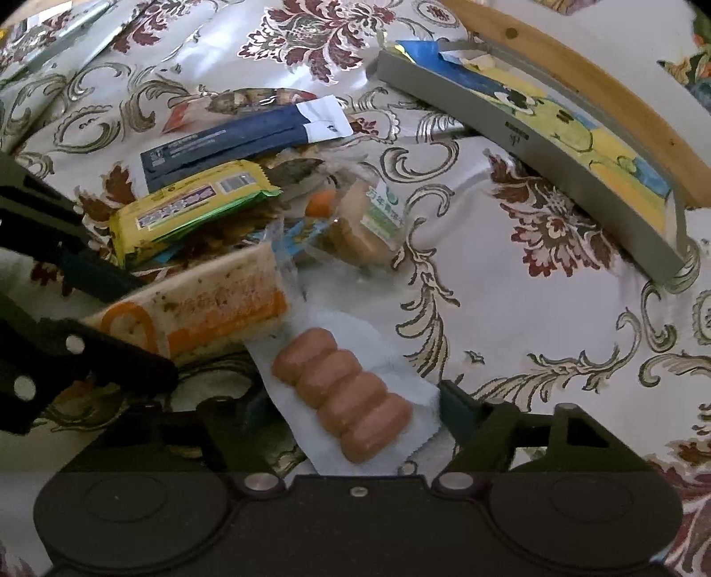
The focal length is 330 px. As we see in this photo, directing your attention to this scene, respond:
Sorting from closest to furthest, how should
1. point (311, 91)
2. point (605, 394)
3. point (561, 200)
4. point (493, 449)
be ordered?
point (493, 449) → point (605, 394) → point (561, 200) → point (311, 91)

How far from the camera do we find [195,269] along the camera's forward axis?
0.119 m

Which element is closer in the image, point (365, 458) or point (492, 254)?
point (365, 458)

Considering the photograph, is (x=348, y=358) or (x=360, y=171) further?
(x=360, y=171)

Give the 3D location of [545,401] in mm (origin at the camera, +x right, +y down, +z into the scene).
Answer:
(106, 54, 163)

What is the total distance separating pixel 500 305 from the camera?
0.635 feet

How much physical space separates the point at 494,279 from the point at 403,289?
0.200ft

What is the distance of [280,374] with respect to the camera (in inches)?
4.92

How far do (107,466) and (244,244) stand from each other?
0.137m

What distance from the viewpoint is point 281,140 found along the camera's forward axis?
0.729 ft

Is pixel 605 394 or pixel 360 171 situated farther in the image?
pixel 360 171

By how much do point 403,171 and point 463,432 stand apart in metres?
0.187

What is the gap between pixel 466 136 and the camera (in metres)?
0.267

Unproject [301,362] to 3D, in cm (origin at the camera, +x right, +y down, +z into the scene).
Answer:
(-2.2, 2.2, 12.7)

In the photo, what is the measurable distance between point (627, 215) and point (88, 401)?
0.362 m

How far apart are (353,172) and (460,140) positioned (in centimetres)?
10.2

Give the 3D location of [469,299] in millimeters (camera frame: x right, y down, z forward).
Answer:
(67, -4, 197)

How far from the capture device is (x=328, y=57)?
0.951ft

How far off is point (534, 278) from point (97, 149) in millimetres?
332

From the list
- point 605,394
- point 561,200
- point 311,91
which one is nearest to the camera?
point 605,394

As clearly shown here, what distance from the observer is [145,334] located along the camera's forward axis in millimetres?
108

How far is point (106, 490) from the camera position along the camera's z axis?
43 mm

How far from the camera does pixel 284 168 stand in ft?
0.692
